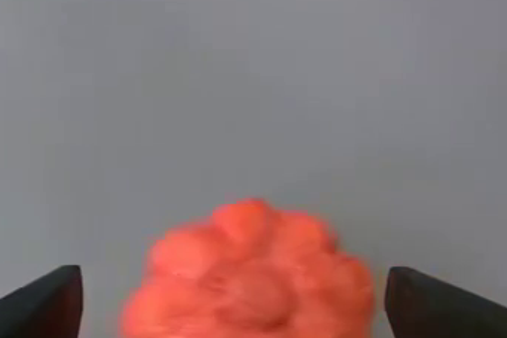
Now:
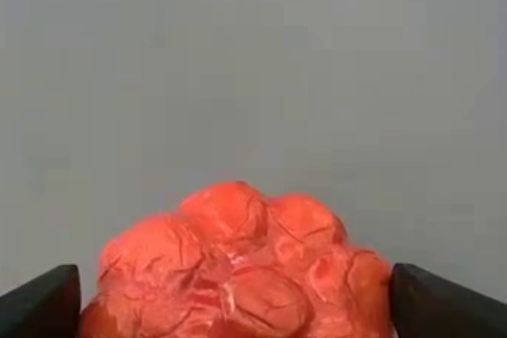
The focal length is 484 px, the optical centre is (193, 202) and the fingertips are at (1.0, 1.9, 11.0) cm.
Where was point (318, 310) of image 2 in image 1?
[301, 303]
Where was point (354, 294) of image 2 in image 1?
[333, 292]
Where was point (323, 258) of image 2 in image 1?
[311, 263]
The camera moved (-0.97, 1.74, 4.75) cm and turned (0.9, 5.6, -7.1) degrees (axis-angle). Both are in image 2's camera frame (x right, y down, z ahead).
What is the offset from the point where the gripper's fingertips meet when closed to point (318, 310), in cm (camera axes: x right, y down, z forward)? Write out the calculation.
Same point in image 1: (301, 303)
Lens distortion: small
Corrected for the turn = (301, 303) rotated by (-0.9, -5.6, 7.1) degrees = (239, 319)
Parallax in x = 239 − 318 = -79 px
Pixels from centre = 239 − 193 = 46 px
Depth = (focal length × move right − pixels from centre × move ahead) ÷ parallax = (484 × (-0.97) − 46 × 4.75) ÷ (-79) = (-469.48 − 218.5) ÷ (-79) = -687.98 ÷ (-79) = 8.7 cm
Right of the camera = (x − centre x) × depth ÷ focal length = (318 − 193) × 8.7 ÷ 484 = 2.2 cm
Down from the camera = (y − centre y) × depth ÷ focal length = (310 − 202) × 8.7 ÷ 484 = 1.9 cm
Offset = (right, down, depth) − fingertips = (2.2, 1.9, 8.7) − (1.0, 1.9, 11.0) = (1.2, 0.0, -2.3) cm
Between the fingers? yes
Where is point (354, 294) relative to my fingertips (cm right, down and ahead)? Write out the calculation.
Same point in image 1: (333, 292)
Lens distortion: small
Corrected for the turn = (333, 292) rotated by (-0.9, -5.6, 7.1) degrees = (271, 311)
Parallax in x = 271 − 354 = -83 px
Pixels from centre = 271 − 193 = 78 px
Depth = (focal length × move right − pixels from centre × move ahead) ÷ parallax = (484 × (-0.97) − 78 × 4.75) ÷ (-83) = (-469.48 − 370.5) ÷ (-83) = -839.98 ÷ (-83) = 10.1 cm
Right of the camera = (x − centre x) × depth ÷ focal length = (354 − 193) × 10.1 ÷ 484 = 3.4 cm
Down from the camera = (y − centre y) × depth ÷ focal length = (294 − 202) × 10.1 ÷ 484 = 1.9 cm
Offset = (right, down, depth) − fingertips = (3.4, 1.9, 10.1) − (1.0, 1.9, 11.0) = (2.4, 0.0, -0.9) cm
Between the fingers? maybe
